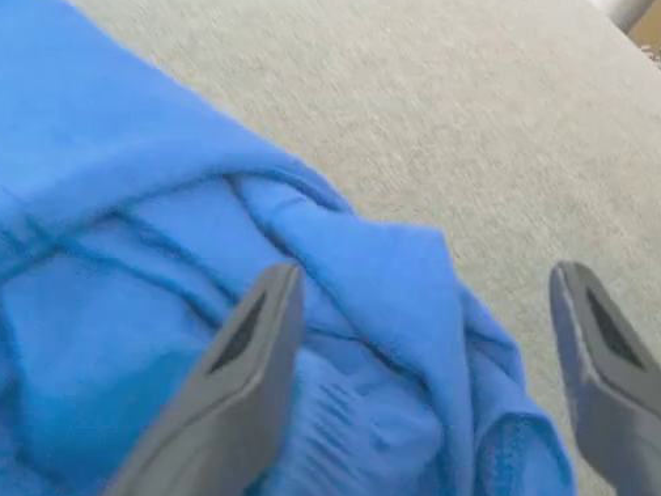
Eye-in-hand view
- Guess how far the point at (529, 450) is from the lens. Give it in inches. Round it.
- Looks like 6 inches.
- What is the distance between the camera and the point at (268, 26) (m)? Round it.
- 0.30 metres.
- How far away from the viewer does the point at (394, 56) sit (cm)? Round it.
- The point at (394, 56) sits about 33 centimetres away.
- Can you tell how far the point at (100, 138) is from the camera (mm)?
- Looks like 147 millimetres.
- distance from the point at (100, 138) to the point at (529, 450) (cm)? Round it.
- Roughly 12 centimetres.
